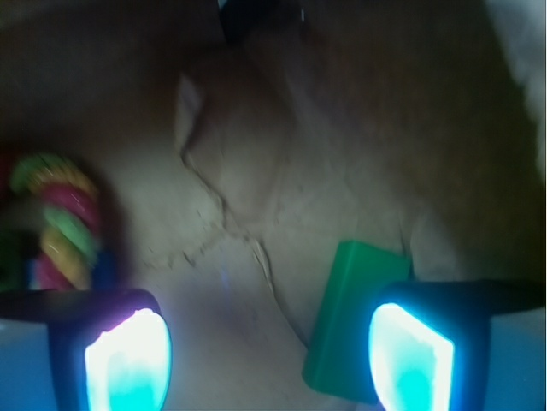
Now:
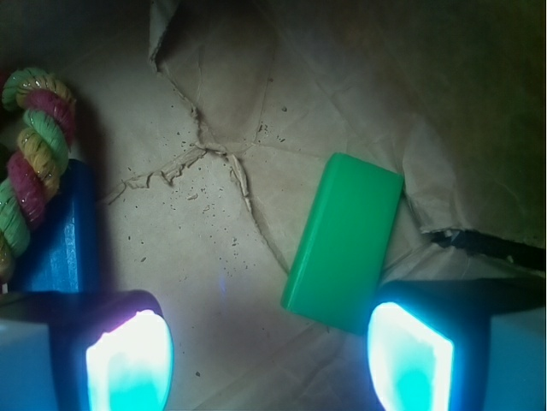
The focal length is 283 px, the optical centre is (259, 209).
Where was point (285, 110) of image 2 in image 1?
[301, 190]
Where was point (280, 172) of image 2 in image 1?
[297, 252]
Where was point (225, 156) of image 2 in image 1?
[247, 239]
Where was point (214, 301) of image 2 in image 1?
[238, 373]
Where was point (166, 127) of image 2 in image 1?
[191, 207]
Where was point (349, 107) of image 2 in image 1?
[359, 188]
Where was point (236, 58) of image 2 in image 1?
[256, 139]
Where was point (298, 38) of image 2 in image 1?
[314, 119]
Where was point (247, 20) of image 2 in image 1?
[266, 100]
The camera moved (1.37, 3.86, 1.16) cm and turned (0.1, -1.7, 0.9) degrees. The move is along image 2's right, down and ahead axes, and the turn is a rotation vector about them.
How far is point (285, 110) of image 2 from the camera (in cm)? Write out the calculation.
Match in image 1: (301, 190)
Lens distortion: small
Without the rotation = (301, 190) rotated by (-0.1, 1.7, -0.9) degrees = (309, 190)
Parallax in y = 190 - 110 = 80 px
Pixels from centre = 190 - 209 = -19 px
Depth = (focal length * move down - pixels from centre * move ahead) / parallax = (283 * 3.86 - (-19) * 1.16) / 80 = (1092.38 - (-22.04)) / 80 = 1114.42 / 80 = 13.9 cm
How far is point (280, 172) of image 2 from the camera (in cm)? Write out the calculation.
Match in image 1: (297, 252)
Lens distortion: small
Without the rotation = (297, 252) rotated by (-0.1, 1.7, -0.9) degrees = (306, 252)
Parallax in y = 252 - 172 = 80 px
Pixels from centre = 252 - 209 = 43 px
Depth = (focal length * move down - pixels from centre * move ahead) / parallax = (283 * 3.86 - 43 * 1.16) / 80 = (1092.38 - 49.88) / 80 = 1042.5 / 80 = 13.0 cm
